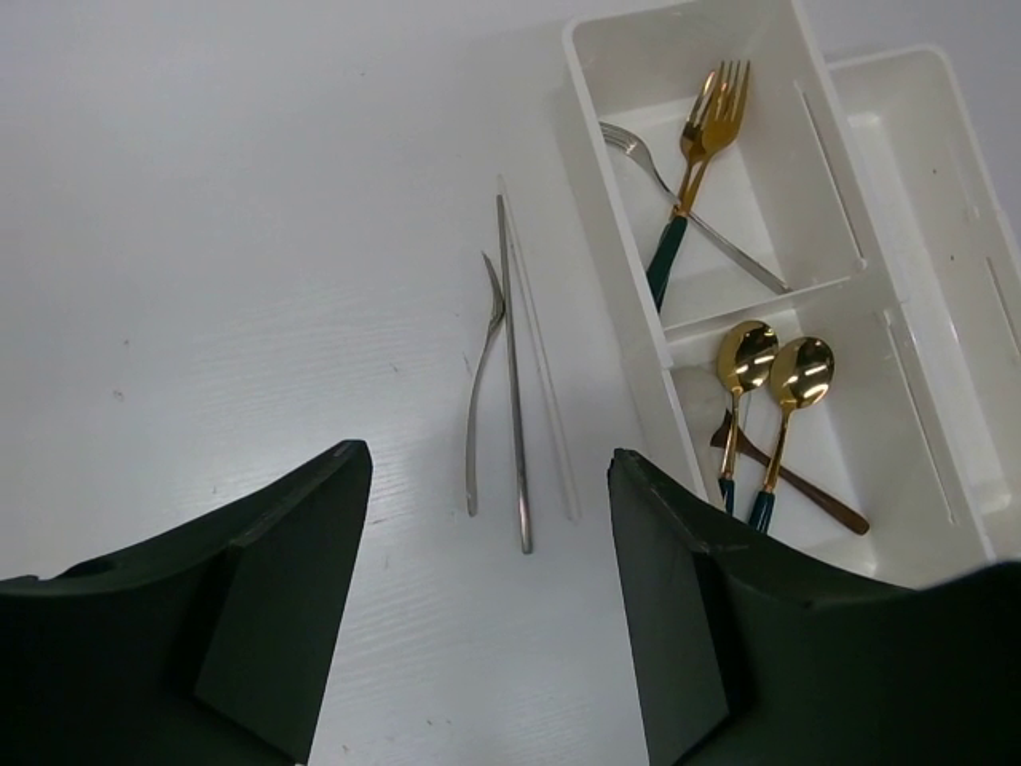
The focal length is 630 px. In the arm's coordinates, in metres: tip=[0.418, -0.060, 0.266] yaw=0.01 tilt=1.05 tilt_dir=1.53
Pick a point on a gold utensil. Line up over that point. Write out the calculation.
Gold utensil: pixel (803, 366)
Spot straight below the gripper: (466, 478)
Gap right in the picture ~ 0.204 m
Gap up in the picture ~ 0.068 m
Picture right, in the arm's axes = (cos(yaw), sin(yaw)) = (cos(0.01), sin(0.01)) = (1.000, 0.010)
Picture up, in the arm's axes = (-sin(yaw), cos(yaw)) = (-0.010, 1.000)
Move = gap right * picture right + gap up * picture up = 0.204 * (1.000, 0.010) + 0.068 * (-0.010, 1.000) = (0.203, 0.070) m
New position = tip + move = (0.418, -0.060) + (0.203, 0.070) = (0.621, 0.010) m
Distance to move = sqrt(0.203**2 + 0.070**2) = 0.215 m
Lined up before the move (within 0.02 m)? 0.215 >= 0.02, so no
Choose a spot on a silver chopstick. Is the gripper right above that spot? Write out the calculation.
Silver chopstick: pixel (501, 211)
Spot straight below the gripper: (466, 478)
Gap right in the picture ~ 0.020 m
Gap up in the picture ~ 0.176 m
Picture right, in the arm's axes = (cos(yaw), sin(yaw)) = (cos(0.01), sin(0.01)) = (1.000, 0.010)
Picture up, in the arm's axes = (-sin(yaw), cos(yaw)) = (-0.010, 1.000)
Move = gap right * picture right + gap up * picture up = 0.020 * (1.000, 0.010) + 0.176 * (-0.010, 1.000) = (0.018, 0.176) m
New position = tip + move = (0.418, -0.060) + (0.018, 0.176) = (0.436, 0.116) m
Distance to move = sqrt(0.018**2 + 0.176**2) = 0.177 m
Lined up (within 0.02 m)? 0.177 >= 0.02, so no
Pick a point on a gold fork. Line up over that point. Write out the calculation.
Gold fork: pixel (718, 112)
Spot straight below the gripper: (466, 478)
Gap right in the picture ~ 0.162 m
Gap up in the picture ~ 0.240 m
Picture right, in the arm's axes = (cos(yaw), sin(yaw)) = (cos(0.01), sin(0.01)) = (1.000, 0.010)
Picture up, in the arm's axes = (-sin(yaw), cos(yaw)) = (-0.010, 1.000)
Move = gap right * picture right + gap up * picture up = 0.162 * (1.000, 0.010) + 0.240 * (-0.010, 1.000) = (0.160, 0.242) m
New position = tip + move = (0.418, -0.060) + (0.160, 0.242) = (0.578, 0.182) m
Distance to move = sqrt(0.160**2 + 0.242**2) = 0.290 m
Lined up before the move (within 0.02 m)? 0.290 >= 0.02, so no
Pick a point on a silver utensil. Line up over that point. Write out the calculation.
Silver utensil: pixel (618, 136)
Spot straight below the gripper: (466, 478)
Gap right in the picture ~ 0.097 m
Gap up in the picture ~ 0.228 m
Picture right, in the arm's axes = (cos(yaw), sin(yaw)) = (cos(0.01), sin(0.01)) = (1.000, 0.010)
Picture up, in the arm's axes = (-sin(yaw), cos(yaw)) = (-0.010, 1.000)
Move = gap right * picture right + gap up * picture up = 0.097 * (1.000, 0.010) + 0.228 * (-0.010, 1.000) = (0.095, 0.229) m
New position = tip + move = (0.418, -0.060) + (0.095, 0.229) = (0.513, 0.169) m
Distance to move = sqrt(0.095**2 + 0.229**2) = 0.248 m
Lined up before the move (within 0.02 m)? 0.248 >= 0.02, so no
